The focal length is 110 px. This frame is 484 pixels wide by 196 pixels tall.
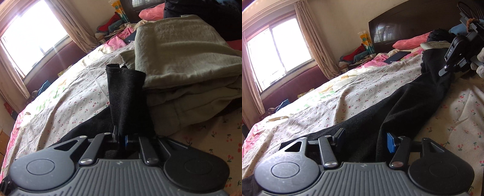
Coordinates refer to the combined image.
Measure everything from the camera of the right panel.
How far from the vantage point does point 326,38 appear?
6.370 ft

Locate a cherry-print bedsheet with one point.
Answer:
[360,84]

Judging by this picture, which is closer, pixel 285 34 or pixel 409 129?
pixel 409 129

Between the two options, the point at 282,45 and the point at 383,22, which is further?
the point at 282,45

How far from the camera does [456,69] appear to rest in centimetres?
19.6

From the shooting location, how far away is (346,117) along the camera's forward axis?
0.321 m

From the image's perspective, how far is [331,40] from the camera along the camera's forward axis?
1.985 metres

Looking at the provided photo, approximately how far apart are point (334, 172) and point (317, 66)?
2.197m

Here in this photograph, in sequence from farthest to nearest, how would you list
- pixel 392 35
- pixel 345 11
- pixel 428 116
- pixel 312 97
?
1. pixel 345 11
2. pixel 392 35
3. pixel 312 97
4. pixel 428 116

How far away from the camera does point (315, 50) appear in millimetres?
1790

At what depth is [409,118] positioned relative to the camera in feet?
0.489

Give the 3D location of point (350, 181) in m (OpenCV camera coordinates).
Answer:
(-0.007, 0.039, 0.046)

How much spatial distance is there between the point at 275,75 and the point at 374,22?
2112 millimetres

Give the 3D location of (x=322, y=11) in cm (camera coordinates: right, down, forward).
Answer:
(-90.4, -201.8, 169.6)

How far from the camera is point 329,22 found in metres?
1.839

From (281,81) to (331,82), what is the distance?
154.0cm

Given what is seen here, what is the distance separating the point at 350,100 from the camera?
0.402 meters

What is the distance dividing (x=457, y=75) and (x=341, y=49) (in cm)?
225.4
